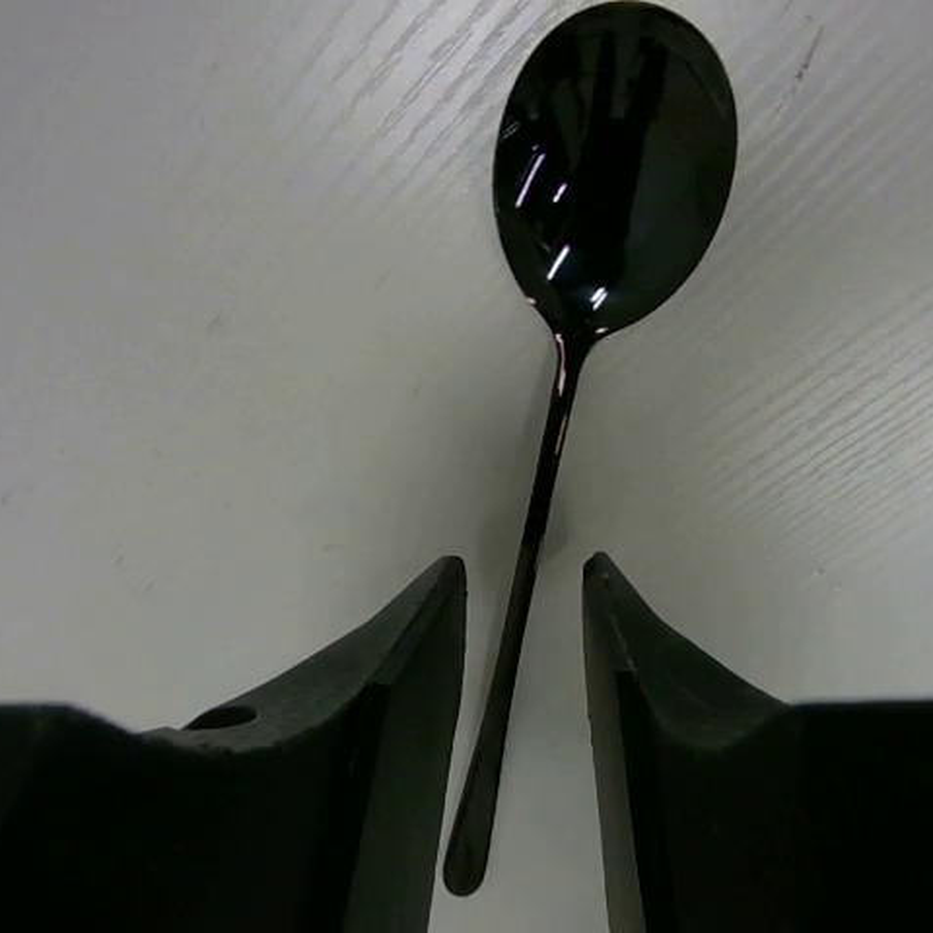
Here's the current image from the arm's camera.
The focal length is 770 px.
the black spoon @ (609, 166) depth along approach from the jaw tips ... 3.6 cm
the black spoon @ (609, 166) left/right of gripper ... right
